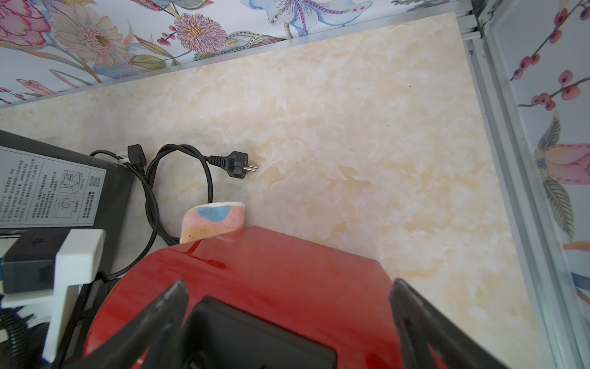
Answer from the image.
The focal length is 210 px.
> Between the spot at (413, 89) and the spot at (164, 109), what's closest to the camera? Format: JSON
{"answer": "spot at (413, 89)"}
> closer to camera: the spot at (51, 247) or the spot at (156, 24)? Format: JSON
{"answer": "spot at (51, 247)"}
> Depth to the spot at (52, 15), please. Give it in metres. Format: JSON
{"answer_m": 0.329}
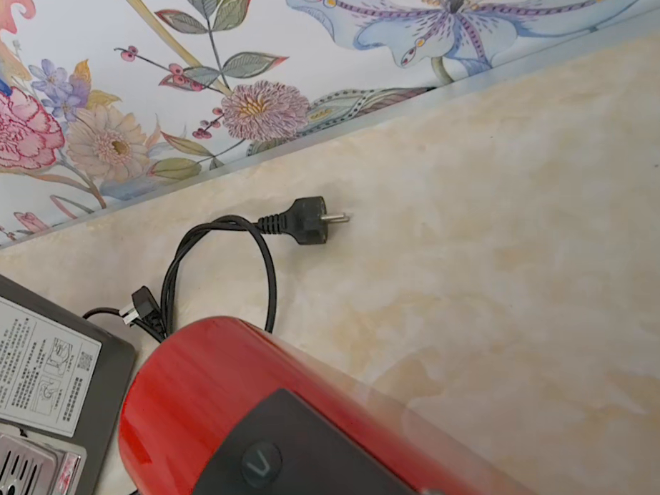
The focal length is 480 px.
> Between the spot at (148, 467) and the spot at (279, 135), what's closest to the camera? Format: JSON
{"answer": "spot at (148, 467)"}
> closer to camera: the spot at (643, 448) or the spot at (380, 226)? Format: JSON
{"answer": "spot at (643, 448)"}
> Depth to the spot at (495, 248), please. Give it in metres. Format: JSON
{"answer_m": 0.364}
